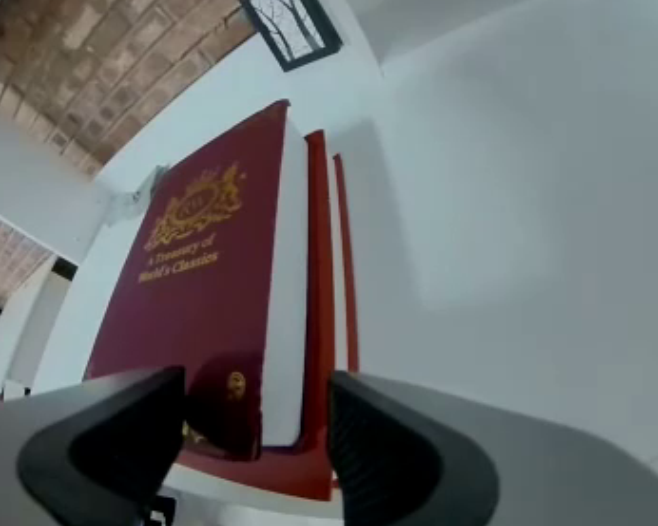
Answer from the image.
Could you check which is nearer to the camera, pixel (143, 177) or pixel (253, 76)? Reply in plain English.
Answer: Looking at pixel (143, 177) and pixel (253, 76), what sits nearer the lens is pixel (253, 76).
I'd like to know how much farther pixel (2, 302) is than pixel (154, 65) from where the camera is. Reply in plain English.
Answer: The camera's distance to pixel (2, 302) is greater than its distance to pixel (154, 65) by 809 mm.
Depth to pixel (105, 395), please. Reply in plain English.
Answer: Pixel (105, 395) appears at a camera distance of 56 mm.
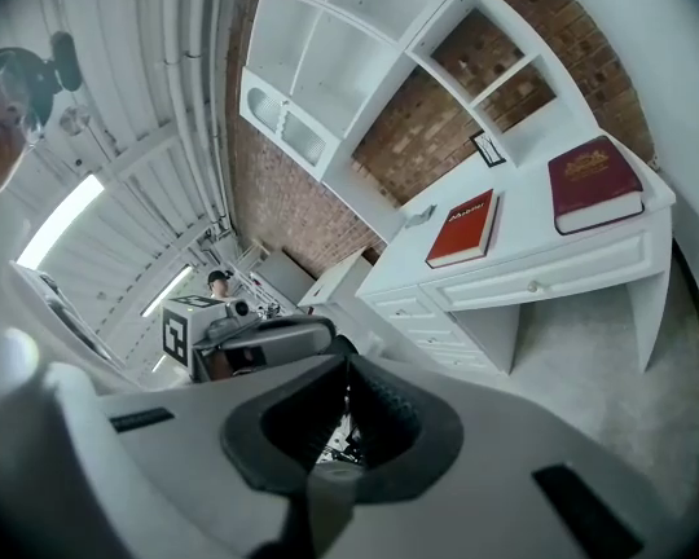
Could you check which is nearer to the camera, pixel (253, 193) or pixel (273, 149)? Reply in plain English.
Answer: Looking at pixel (253, 193) and pixel (273, 149), what sits nearer the lens is pixel (273, 149).
I'd like to know how much farther pixel (238, 223) is than pixel (207, 329) from where the camera is. Reply in plain English.
Answer: The camera's distance to pixel (238, 223) is greater than its distance to pixel (207, 329) by 3083 mm.
Depth to pixel (401, 359), please. Reply in plain English.
Answer: Pixel (401, 359) appears at a camera distance of 1443 mm.
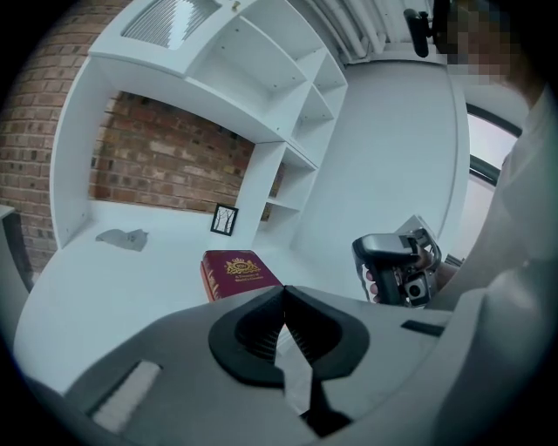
Could you check which is nearer to the camera, pixel (350, 172) or pixel (313, 206)? Reply in plain English.
Answer: Looking at pixel (350, 172) and pixel (313, 206), what sits nearer the lens is pixel (350, 172).
I'd like to know how much farther pixel (315, 117) is than pixel (207, 284) from where the camera is. Reply in plain English.
Answer: The camera's distance to pixel (315, 117) is greater than its distance to pixel (207, 284) by 388 mm.
Depth to pixel (397, 161), please. Reply in plain English.
Answer: Pixel (397, 161) appears at a camera distance of 658 mm.
